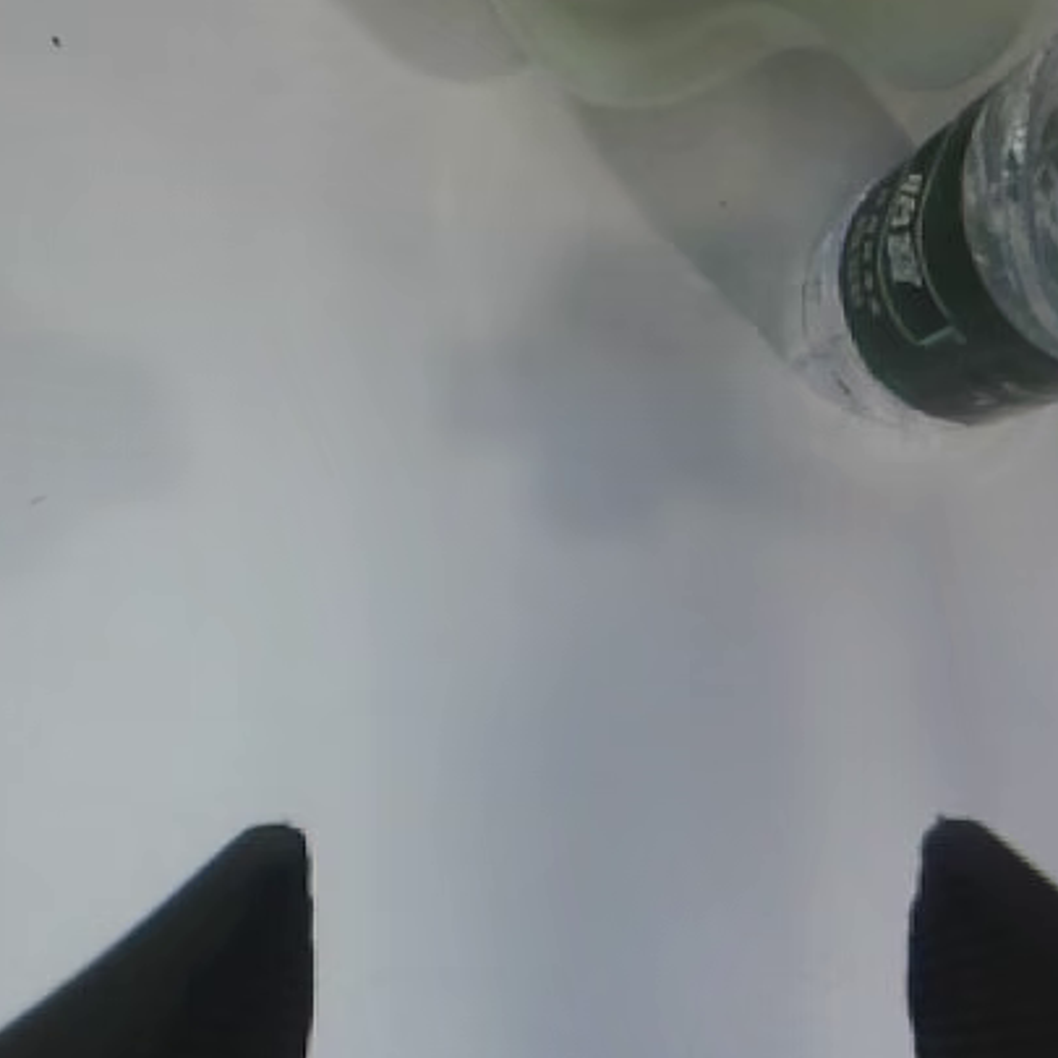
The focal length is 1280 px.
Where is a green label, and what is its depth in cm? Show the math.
Pixel: (931, 330)
Edges: (895, 174), (1003, 411)
Size in the image = √((1003 − 895)² + (411 − 174)²) = 260 px
Physical size ≈ 5.0 cm
Depth = focal length × physical size ÷ size in the image = 1280 × 5.0 ÷ 260 = 24.6 cm
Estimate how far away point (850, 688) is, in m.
0.30
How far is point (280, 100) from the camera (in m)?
0.28
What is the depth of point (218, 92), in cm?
27.7
